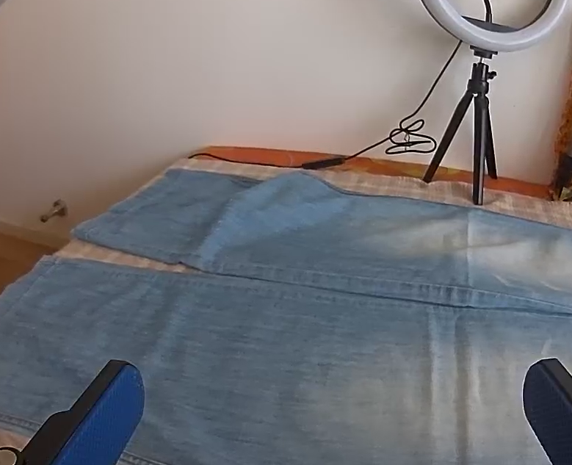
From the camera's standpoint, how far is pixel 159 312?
41.0 cm

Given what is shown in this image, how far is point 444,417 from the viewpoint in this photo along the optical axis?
29.3 cm

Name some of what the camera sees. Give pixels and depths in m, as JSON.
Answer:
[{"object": "pants", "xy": [379, 353], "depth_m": 0.355}]

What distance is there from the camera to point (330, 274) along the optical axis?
447mm

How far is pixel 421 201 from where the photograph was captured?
0.59 metres

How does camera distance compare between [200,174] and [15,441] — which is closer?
[15,441]

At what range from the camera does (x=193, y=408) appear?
312mm

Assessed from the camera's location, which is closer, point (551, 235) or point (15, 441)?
point (15, 441)

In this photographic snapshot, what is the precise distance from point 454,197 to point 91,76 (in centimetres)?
78.4

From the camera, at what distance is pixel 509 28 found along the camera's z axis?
0.55 meters

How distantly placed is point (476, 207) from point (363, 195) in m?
0.16

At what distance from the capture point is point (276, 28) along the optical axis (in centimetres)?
71.9

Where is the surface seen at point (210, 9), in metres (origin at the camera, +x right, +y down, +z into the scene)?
(-0.145, -0.398, 0.738)

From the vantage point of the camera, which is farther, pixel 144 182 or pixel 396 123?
pixel 144 182

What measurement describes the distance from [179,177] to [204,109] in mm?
203

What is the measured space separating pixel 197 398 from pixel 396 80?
0.58 meters

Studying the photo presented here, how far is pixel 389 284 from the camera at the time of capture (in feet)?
1.39

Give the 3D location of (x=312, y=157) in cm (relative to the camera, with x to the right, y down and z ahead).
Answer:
(4.5, -13.0, 78.0)
